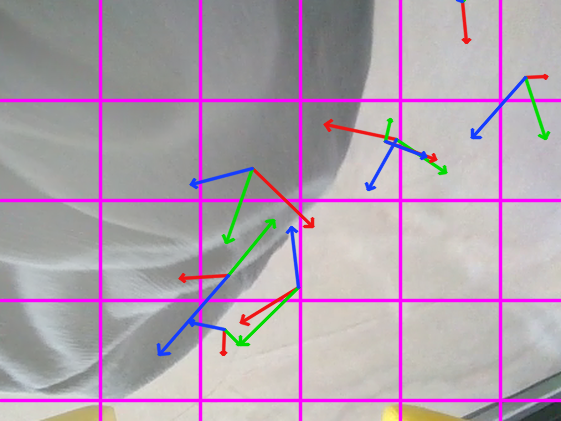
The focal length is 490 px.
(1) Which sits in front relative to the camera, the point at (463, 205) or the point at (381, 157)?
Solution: point at (381, 157)
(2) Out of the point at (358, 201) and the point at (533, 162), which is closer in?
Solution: point at (358, 201)
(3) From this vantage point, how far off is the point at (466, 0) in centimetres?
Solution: 18.6
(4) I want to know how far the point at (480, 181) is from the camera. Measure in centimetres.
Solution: 22.4
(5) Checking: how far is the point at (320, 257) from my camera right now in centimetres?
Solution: 19.2
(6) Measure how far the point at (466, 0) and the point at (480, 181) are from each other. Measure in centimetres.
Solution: 7.7
